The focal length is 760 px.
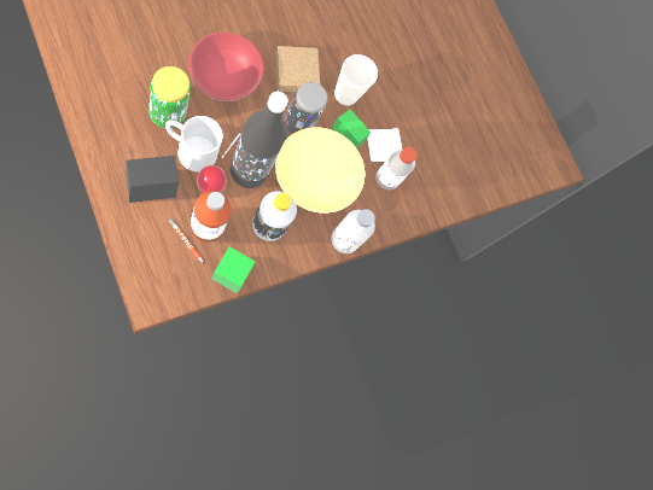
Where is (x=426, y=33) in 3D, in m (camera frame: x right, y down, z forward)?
(0.217, -0.462, 1.687)

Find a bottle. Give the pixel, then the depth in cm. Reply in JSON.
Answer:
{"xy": [396, 168], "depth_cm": 146.9}

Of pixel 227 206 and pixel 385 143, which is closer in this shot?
pixel 227 206

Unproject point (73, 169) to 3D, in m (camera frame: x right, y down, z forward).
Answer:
(-0.697, -0.208, 2.044)

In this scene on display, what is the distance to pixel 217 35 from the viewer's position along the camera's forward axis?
1504 mm

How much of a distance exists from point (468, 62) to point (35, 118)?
3.862 ft

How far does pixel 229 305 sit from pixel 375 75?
81.5cm

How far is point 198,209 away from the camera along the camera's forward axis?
1.330 m

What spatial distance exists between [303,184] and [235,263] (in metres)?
0.236

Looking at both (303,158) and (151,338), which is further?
(151,338)

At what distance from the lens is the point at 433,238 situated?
7.415ft

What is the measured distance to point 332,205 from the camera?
4.885 feet

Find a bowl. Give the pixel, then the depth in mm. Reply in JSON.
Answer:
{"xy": [320, 169], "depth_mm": 1525}

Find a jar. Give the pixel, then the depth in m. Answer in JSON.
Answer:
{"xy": [305, 108], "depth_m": 1.426}

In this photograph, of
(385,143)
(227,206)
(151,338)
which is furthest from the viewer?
(151,338)

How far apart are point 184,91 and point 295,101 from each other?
0.213 meters

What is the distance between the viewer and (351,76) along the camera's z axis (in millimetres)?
1574

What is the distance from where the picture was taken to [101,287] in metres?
1.975

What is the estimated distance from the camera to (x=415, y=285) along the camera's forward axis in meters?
2.203

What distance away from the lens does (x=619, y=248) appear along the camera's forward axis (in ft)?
7.895
